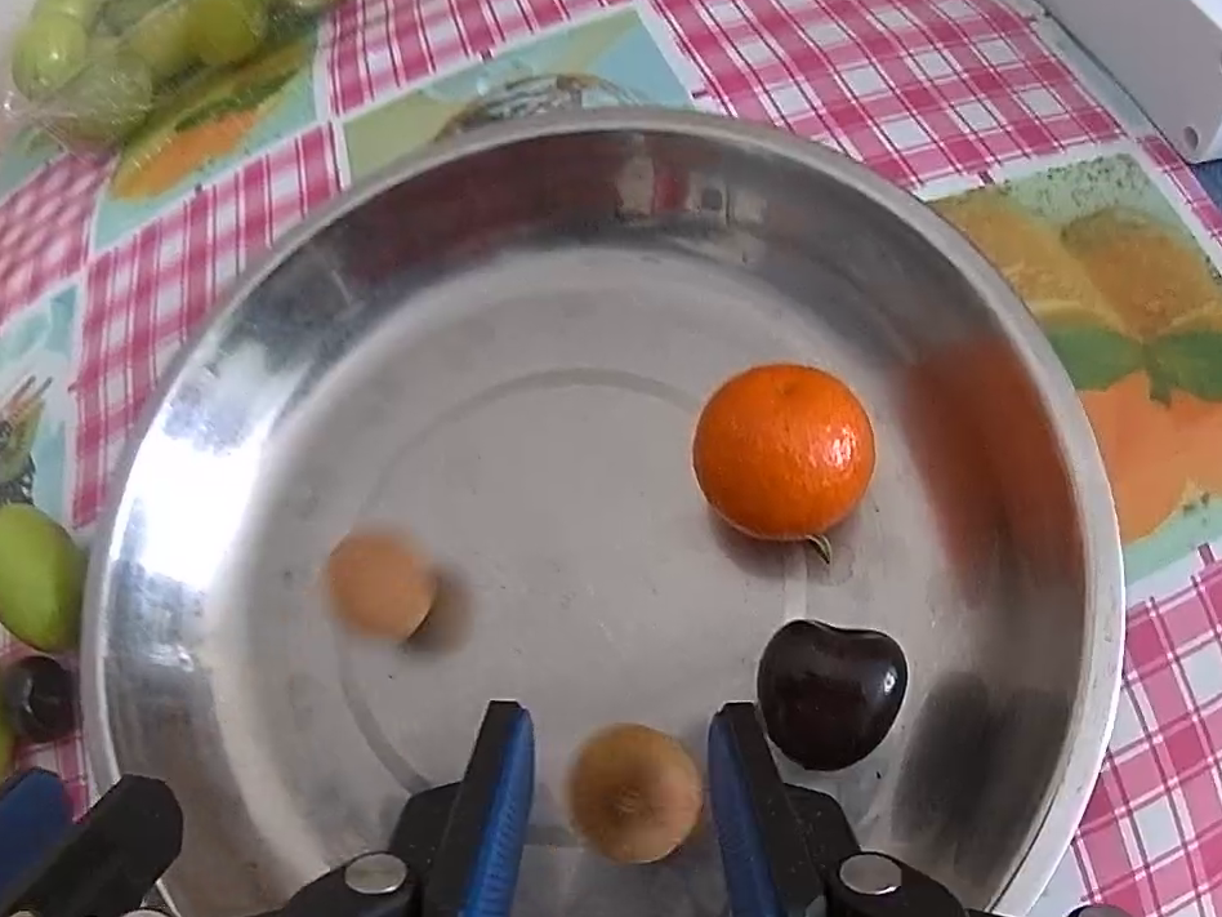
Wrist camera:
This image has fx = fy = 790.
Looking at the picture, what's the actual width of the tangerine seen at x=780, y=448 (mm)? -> 37 mm.
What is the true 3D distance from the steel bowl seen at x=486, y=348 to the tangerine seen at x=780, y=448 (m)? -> 0.093 m.
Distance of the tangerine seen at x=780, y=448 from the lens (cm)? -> 14.8 cm.
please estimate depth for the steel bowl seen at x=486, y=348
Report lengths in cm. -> 20.6 cm.
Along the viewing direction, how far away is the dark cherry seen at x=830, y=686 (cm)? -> 13.9 cm.
